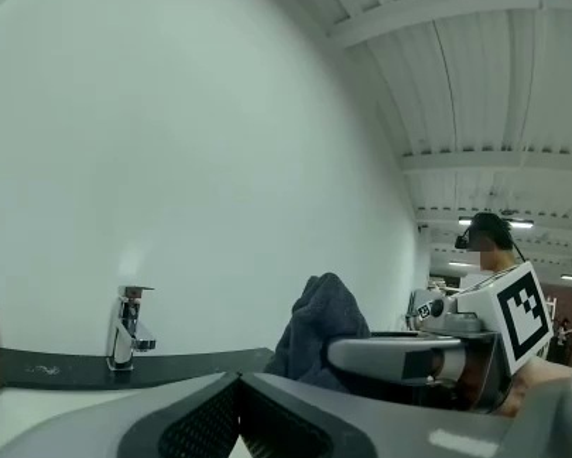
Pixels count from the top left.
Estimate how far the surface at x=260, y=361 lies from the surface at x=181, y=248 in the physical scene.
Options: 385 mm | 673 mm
385 mm
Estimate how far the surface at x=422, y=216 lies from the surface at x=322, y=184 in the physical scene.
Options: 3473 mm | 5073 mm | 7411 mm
3473 mm
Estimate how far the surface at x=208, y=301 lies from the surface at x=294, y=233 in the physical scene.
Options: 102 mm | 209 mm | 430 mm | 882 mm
430 mm
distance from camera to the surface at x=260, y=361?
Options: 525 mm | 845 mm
525 mm
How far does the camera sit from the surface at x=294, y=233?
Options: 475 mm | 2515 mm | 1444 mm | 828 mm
828 mm
